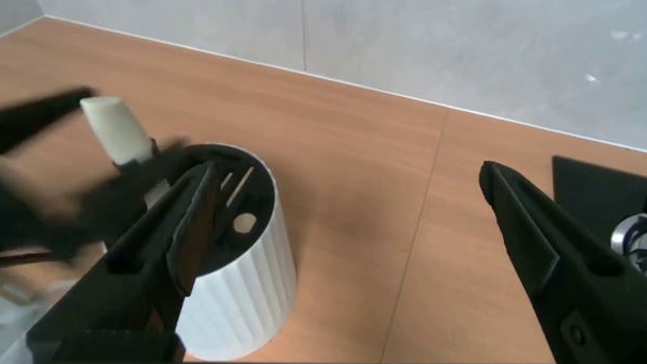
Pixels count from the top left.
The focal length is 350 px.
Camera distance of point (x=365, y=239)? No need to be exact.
53 centimeters

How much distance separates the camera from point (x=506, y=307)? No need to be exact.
46 centimeters

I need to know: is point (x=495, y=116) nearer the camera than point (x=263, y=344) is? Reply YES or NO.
NO

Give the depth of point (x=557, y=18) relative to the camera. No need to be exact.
51 centimeters

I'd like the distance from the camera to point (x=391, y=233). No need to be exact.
54 centimeters

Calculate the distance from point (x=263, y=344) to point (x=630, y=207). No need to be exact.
59 centimeters

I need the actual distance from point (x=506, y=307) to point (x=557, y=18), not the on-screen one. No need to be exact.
43 centimeters

